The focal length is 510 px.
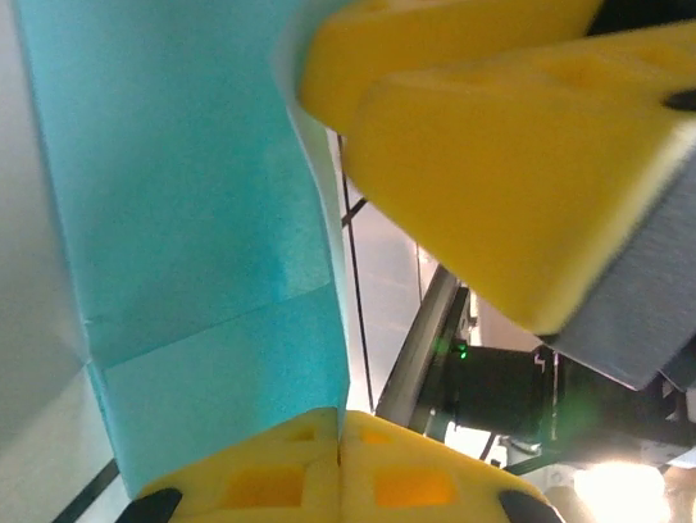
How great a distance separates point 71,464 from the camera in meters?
0.083

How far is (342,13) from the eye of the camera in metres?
0.089

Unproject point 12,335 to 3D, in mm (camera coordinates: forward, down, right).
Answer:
(72, 11, -50)

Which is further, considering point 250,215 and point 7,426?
point 250,215

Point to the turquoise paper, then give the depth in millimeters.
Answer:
[174, 198], 99 millimeters

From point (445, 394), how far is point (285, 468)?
308 millimetres

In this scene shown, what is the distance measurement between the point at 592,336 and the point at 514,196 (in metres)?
0.026

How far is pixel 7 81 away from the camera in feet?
0.226

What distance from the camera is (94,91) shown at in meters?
0.082

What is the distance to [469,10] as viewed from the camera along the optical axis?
0.090 metres

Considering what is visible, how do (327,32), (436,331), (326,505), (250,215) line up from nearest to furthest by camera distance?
1. (326,505)
2. (327,32)
3. (250,215)
4. (436,331)

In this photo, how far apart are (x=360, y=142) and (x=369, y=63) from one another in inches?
1.10

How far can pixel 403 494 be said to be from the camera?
0.241ft

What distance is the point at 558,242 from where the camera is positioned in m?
0.064

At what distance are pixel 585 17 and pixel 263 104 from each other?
67mm

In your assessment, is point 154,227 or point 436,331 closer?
point 154,227

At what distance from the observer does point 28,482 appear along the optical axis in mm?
76

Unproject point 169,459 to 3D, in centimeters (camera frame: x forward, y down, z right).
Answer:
(10.3, 4.1, -3.7)
